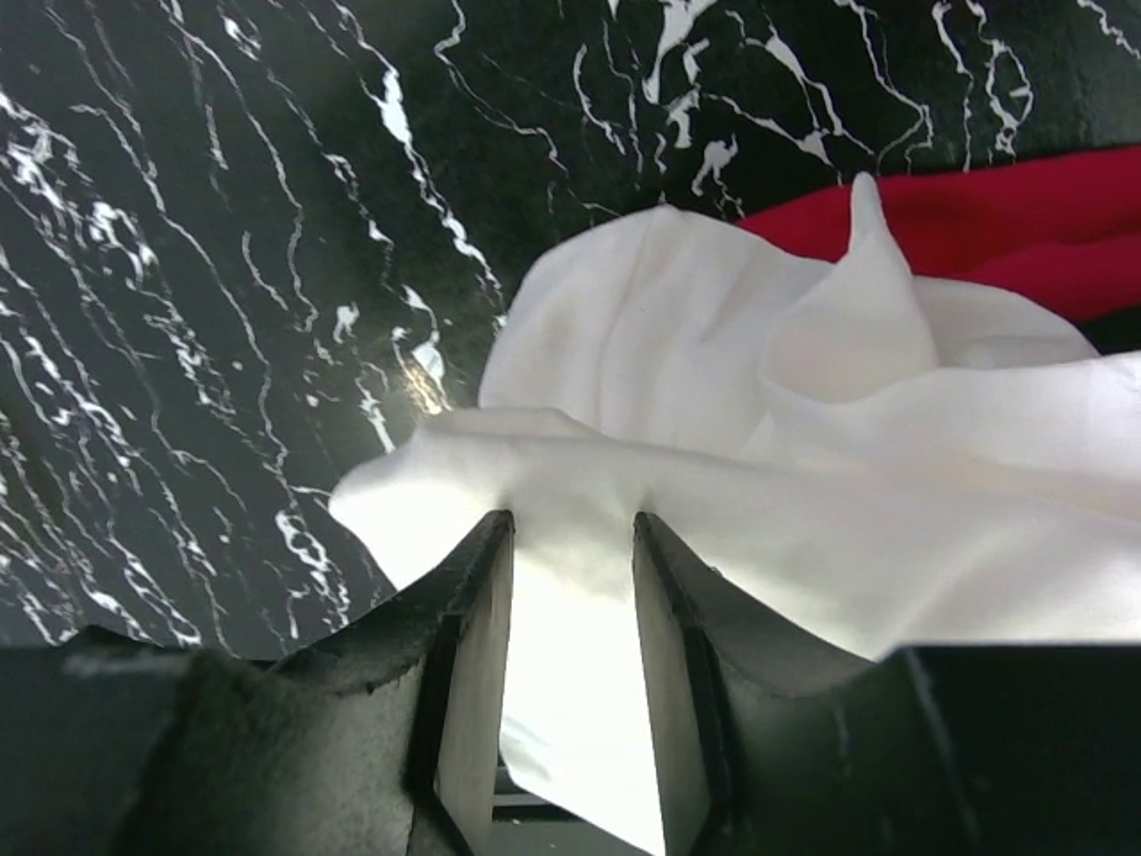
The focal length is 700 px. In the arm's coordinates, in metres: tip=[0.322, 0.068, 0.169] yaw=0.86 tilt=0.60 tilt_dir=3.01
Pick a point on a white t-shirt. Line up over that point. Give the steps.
White t-shirt: at (714, 375)
Spot straight below the gripper: (587, 502)
Offset right in the picture ≈ 0.020 m
Offset up in the picture ≈ 0.020 m
Picture right, in the arm's axes = (cos(yaw), sin(yaw)) = (cos(0.86), sin(0.86)) = (0.652, 0.758)
Picture up, in the arm's axes = (-sin(yaw), cos(yaw)) = (-0.758, 0.652)
Move = offset right × picture right + offset up × picture up = 0.020 × (0.652, 0.758) + 0.020 × (-0.758, 0.652) = (-0.002, 0.028) m
Target = tip + move = (0.322, 0.068) + (-0.002, 0.028) = (0.320, 0.096) m
Distance to move = √((-0.002)² + 0.028²) = 0.028 m
Lined up to begin with (within 0.02 m)? 0.028 ≥ 0.02, so no
